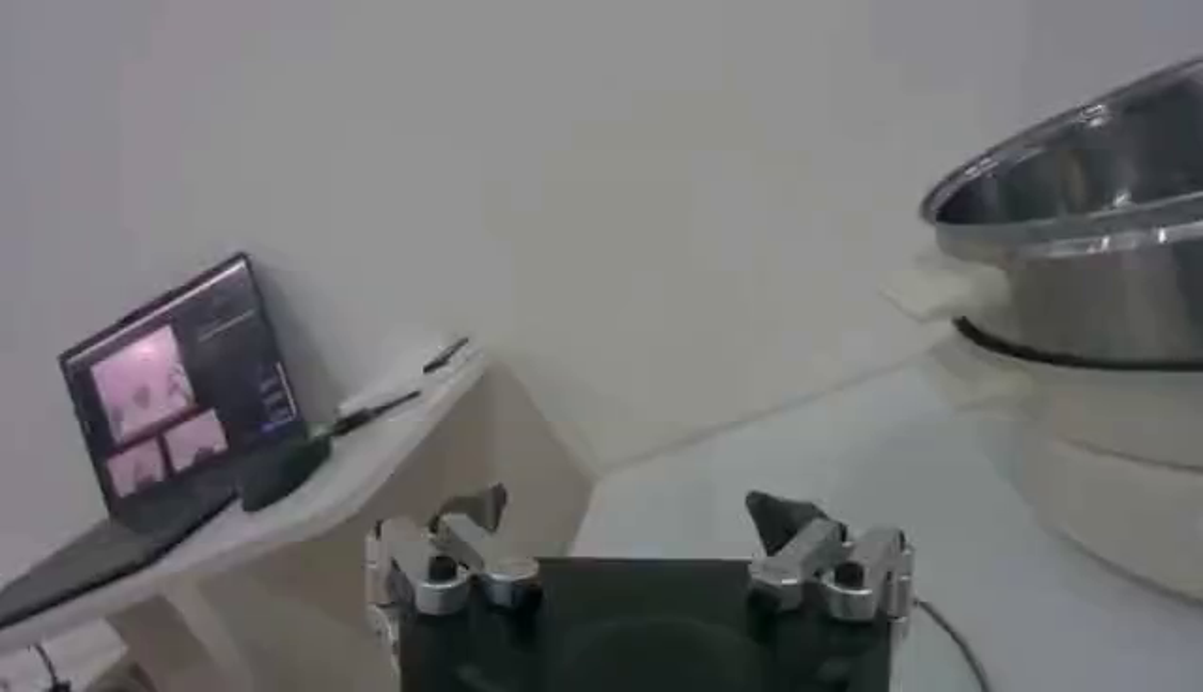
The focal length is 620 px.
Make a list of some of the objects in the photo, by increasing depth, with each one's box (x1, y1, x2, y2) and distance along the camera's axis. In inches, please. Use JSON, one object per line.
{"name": "white electric cooker", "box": [885, 58, 1203, 598], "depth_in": 10.7}
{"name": "metal pot", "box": [921, 58, 1203, 367], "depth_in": 11.2}
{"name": "black computer mouse", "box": [237, 434, 331, 511], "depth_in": 22.5}
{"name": "black laptop", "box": [0, 254, 306, 626], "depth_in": 33.1}

